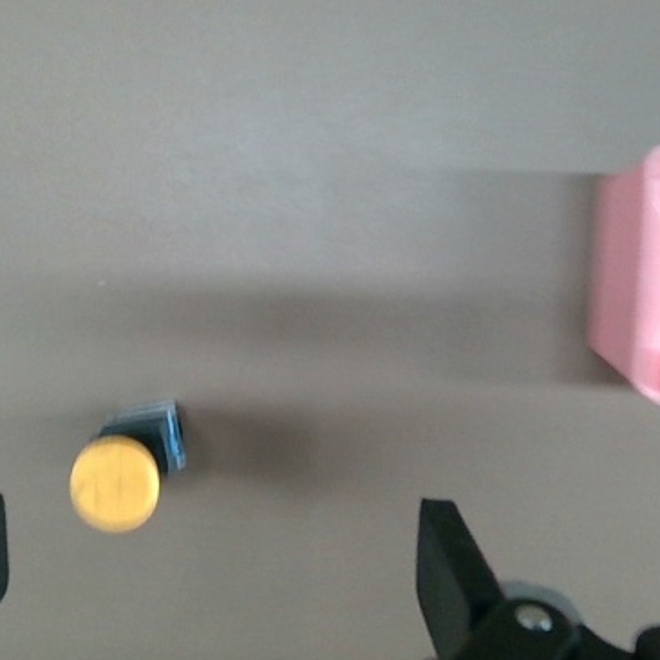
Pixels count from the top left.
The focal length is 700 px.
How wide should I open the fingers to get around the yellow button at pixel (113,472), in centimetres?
3.8 cm
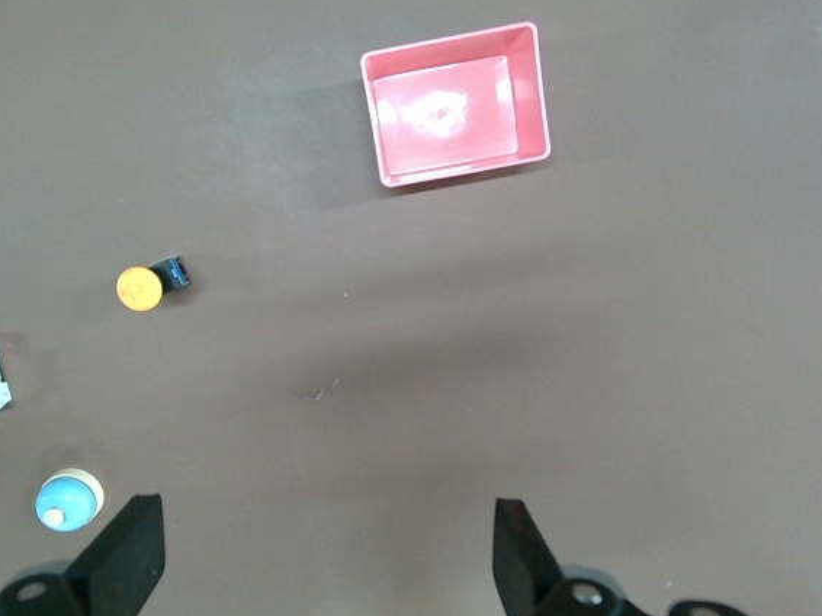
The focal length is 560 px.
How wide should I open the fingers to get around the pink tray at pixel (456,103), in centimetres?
15.0 cm
